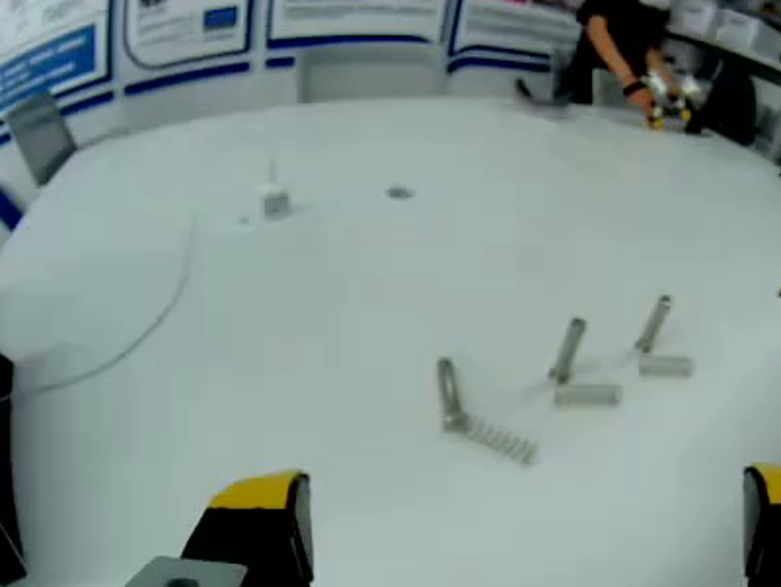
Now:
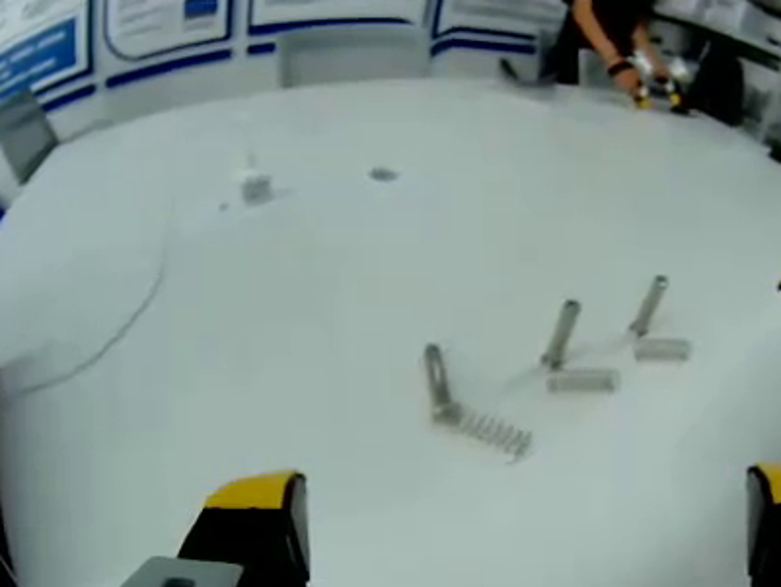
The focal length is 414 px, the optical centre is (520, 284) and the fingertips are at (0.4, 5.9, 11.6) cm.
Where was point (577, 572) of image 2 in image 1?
[579, 576]
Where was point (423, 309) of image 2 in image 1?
[436, 324]
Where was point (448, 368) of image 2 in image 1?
[459, 381]
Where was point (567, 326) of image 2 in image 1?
[573, 343]
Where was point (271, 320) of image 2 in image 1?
[289, 331]
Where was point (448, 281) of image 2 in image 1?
[460, 298]
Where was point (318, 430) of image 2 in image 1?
[329, 435]
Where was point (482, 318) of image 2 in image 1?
[492, 334]
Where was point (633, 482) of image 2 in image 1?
[636, 491]
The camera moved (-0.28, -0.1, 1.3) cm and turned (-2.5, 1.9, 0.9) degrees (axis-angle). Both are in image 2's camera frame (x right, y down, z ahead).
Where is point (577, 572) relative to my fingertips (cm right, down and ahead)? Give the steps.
Same point in image 1: (579, 576)
Lens distortion: too large to triangulate
Depth ≈ 18.6 cm
Right of the camera ≈ 3.1 cm
Down from the camera ≈ 15.8 cm
Offset = (right, down, depth) - fingertips = (3.1, 15.8, 18.6) - (0.4, 5.9, 11.6) = (2.7, 9.9, 7.0) cm
Is that point where the fingertips would close? no
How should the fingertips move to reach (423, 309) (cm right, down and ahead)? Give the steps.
Same point in image 1: (436, 324)
Lens distortion: small
Without the rotation = (436, 324) rotated by (2.5, -1.9, -0.9) degrees = (422, 307)
Shift in y = 307 - 309 = -2 px, too small to triangulate
Depth ≈ 32.8 cm
Right of the camera ≈ -7.9 cm
Down from the camera ≈ 2.0 cm
Offset = (right, down, depth) - fingertips = (-7.9, 2.0, 32.8) - (0.4, 5.9, 11.6) = (-8.3, -3.9, 21.2) cm
Is that point where the fingertips would close? no
